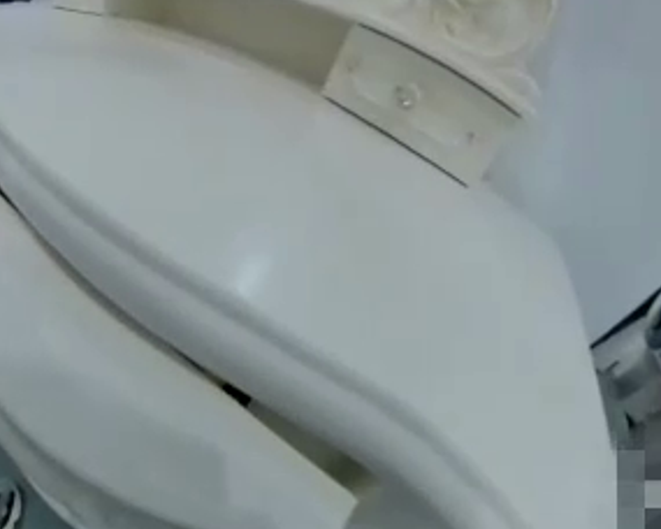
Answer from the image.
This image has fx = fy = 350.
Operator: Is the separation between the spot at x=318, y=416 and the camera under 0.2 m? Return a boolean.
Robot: true
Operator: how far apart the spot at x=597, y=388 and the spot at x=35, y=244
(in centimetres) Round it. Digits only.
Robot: 25
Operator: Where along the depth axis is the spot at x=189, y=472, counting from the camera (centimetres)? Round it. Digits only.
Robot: 8
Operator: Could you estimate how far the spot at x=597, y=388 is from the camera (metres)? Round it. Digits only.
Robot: 0.15
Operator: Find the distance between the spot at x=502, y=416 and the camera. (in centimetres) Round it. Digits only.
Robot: 10
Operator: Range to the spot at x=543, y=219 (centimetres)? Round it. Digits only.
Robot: 44
